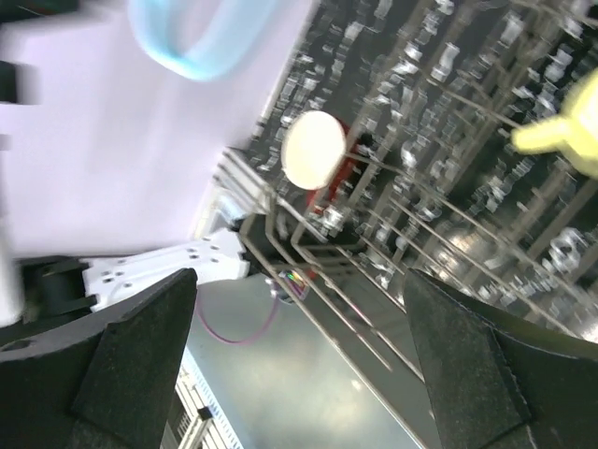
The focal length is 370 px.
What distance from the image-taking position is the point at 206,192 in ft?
2.742

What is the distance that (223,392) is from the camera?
2.545 feet

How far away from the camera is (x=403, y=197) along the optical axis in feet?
1.690

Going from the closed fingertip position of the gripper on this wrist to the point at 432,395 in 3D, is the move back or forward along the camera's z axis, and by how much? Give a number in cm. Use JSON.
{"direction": "back", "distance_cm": 3.3}

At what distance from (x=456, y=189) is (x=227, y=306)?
519mm

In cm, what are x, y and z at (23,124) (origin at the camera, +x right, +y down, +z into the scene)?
(-42.3, -15.7, 54.9)

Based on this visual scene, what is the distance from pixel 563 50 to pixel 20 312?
24.79 inches

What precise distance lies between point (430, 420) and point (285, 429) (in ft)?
0.936

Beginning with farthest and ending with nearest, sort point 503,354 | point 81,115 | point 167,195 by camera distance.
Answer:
point 167,195 → point 81,115 → point 503,354

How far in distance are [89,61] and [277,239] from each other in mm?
397

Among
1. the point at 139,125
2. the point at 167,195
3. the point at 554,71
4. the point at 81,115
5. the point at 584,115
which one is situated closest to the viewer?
the point at 584,115

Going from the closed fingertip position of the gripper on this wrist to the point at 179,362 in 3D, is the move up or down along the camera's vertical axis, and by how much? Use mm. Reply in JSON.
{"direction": "down", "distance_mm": 27}

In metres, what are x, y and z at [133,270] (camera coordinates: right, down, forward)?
(-0.217, 0.054, 0.466)

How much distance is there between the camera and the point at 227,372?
0.771 meters

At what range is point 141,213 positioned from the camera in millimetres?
769

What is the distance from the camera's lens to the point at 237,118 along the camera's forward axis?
2.530 feet

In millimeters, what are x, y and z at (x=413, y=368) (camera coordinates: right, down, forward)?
(149, 188, 490)

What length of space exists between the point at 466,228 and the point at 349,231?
17.7cm

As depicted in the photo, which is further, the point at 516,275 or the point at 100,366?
the point at 516,275

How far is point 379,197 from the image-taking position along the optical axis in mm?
540

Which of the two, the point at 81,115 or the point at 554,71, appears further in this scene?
the point at 81,115

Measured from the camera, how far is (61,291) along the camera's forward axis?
0.407 metres

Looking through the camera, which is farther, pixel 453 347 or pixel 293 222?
pixel 293 222

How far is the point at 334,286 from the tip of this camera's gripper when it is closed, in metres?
0.430

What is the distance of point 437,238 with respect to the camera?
1.572ft

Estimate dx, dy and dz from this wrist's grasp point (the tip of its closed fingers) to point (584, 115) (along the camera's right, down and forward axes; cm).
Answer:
(20.1, -9.9, 10.7)

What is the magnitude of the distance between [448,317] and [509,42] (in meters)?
0.456
